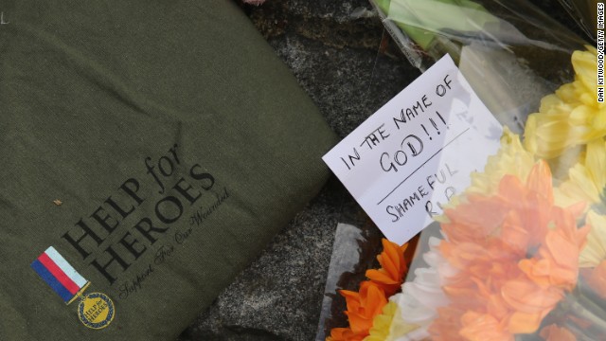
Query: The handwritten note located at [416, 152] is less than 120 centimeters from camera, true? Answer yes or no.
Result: yes
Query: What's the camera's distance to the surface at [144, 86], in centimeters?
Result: About 57.2 centimeters.
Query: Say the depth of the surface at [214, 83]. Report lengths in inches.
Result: Depth: 22.7 inches.
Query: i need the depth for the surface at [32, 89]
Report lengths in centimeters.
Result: The depth is 56.3 centimeters.
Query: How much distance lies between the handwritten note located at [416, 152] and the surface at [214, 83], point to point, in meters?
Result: The distance is about 0.139 meters.
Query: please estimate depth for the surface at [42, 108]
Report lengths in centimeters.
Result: It's roughly 56.4 centimeters from the lens.
